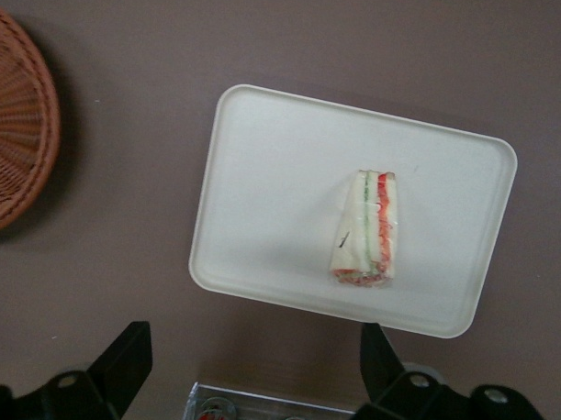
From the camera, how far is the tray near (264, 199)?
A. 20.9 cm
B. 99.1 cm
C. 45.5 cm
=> C.
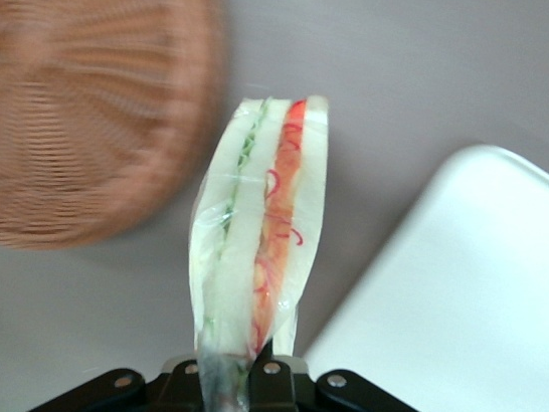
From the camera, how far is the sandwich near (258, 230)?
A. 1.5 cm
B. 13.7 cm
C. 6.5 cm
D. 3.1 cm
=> B.
